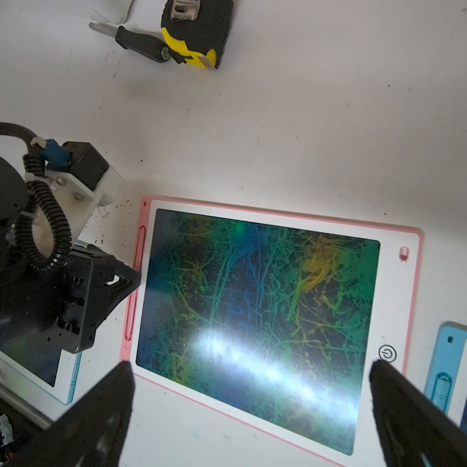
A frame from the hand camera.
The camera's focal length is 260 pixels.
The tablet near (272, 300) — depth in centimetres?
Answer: 24.5 cm
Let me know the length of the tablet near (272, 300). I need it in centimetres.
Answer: 27.8 cm
